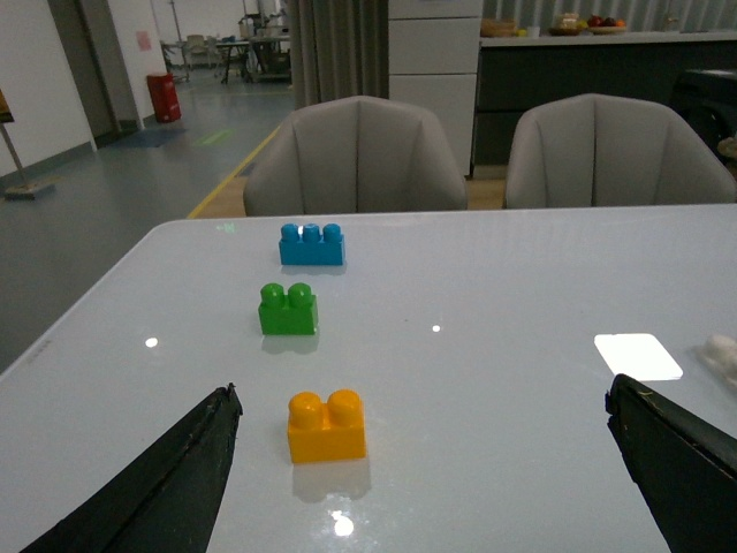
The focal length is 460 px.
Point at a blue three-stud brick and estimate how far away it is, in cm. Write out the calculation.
Location: (308, 248)
Opposite edges: (279, 244), (343, 244)
Apparent size = 343 - 279 = 64 px
Real size ≈ 9.9 cm
Distance from the camera = focal length · real size / apparent size = 460 · 9.9 / 64 = 71.2 cm
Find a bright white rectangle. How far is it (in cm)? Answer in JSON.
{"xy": [636, 356], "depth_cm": 49.4}
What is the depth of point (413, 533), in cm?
33.4
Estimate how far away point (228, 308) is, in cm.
61.3
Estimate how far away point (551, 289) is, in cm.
63.2
